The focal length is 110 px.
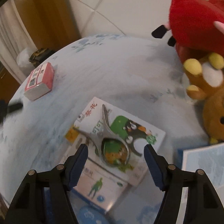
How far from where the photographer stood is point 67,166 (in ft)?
0.24

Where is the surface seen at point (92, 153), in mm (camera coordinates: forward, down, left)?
(164, 67, 33)

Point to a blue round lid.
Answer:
[90, 215]

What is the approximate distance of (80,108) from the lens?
0.742 feet

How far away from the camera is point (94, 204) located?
0.12 metres

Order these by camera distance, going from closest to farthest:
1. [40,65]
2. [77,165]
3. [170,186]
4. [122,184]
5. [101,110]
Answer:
[170,186] < [77,165] < [122,184] < [101,110] < [40,65]

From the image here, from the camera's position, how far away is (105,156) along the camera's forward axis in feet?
0.52

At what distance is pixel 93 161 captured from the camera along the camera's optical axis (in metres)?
0.16

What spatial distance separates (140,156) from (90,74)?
0.775 feet

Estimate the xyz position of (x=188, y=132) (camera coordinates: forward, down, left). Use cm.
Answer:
(16.5, 3.8, -15.0)

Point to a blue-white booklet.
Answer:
(209, 162)

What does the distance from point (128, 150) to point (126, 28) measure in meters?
0.49

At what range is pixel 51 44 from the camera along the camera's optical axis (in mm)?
482

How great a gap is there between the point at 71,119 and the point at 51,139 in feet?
0.22

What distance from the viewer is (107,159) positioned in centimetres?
15.7

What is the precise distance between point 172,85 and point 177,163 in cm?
17.6

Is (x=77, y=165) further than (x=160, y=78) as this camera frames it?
No

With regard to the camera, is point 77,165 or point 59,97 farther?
point 59,97

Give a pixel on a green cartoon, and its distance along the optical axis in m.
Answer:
[145,136], 0.166 m

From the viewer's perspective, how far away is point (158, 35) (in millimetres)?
126
